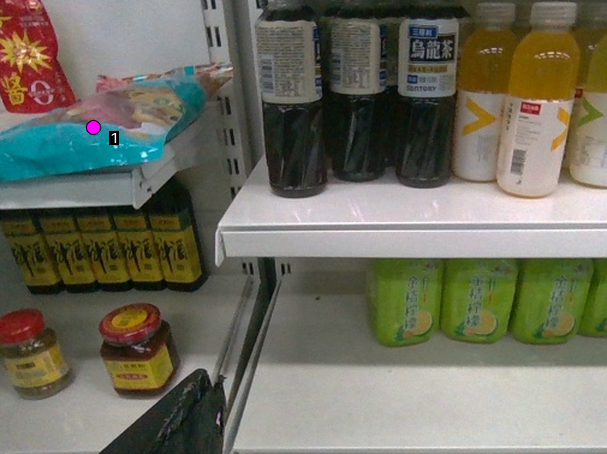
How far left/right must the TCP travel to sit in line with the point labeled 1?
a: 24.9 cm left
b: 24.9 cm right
a
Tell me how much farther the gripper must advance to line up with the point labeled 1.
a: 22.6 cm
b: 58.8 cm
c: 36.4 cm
c
